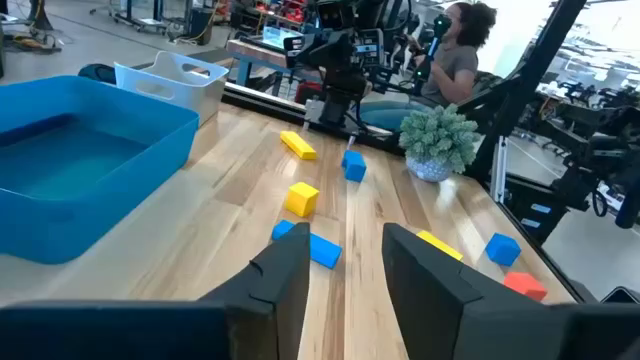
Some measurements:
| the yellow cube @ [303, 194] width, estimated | 1.5 inches |
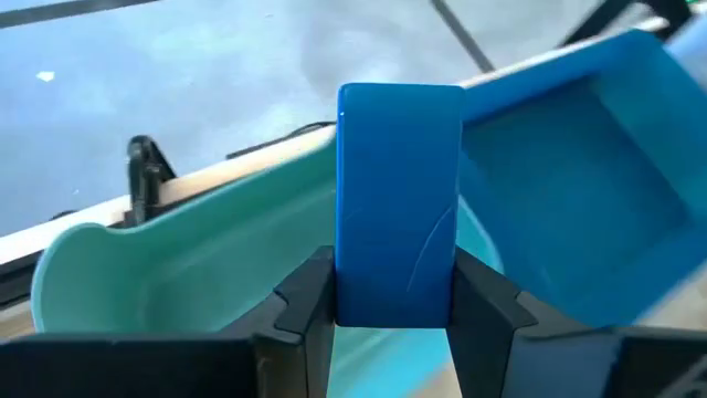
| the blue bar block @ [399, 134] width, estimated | 1.1 inches |
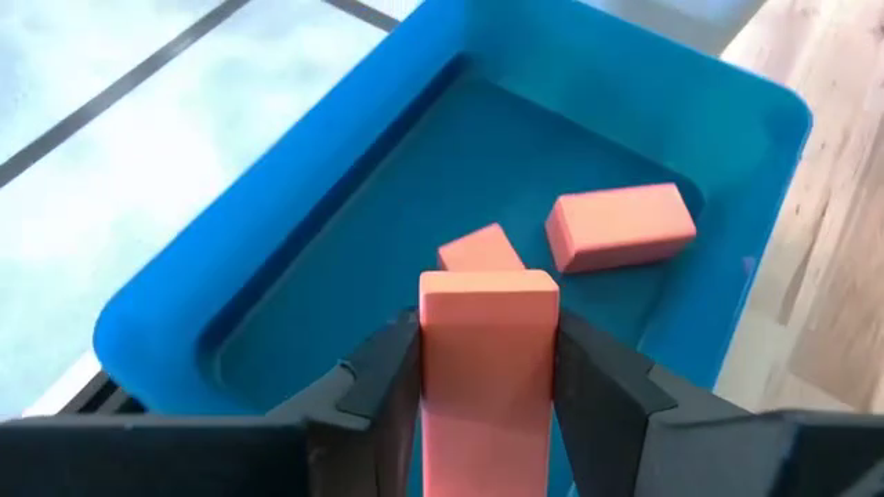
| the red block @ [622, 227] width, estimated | 1.4 inches |
